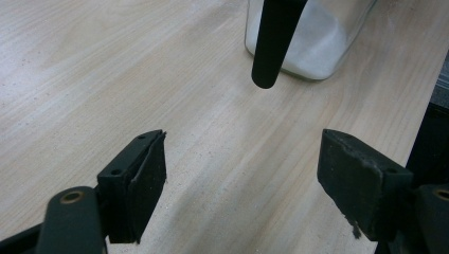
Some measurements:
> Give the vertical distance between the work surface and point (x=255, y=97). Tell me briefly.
Its height is 0.0 inches.
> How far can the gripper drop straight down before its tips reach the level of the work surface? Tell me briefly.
I'd estimate 1.1 inches.
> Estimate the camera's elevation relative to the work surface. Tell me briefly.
It's 5.1 inches up.
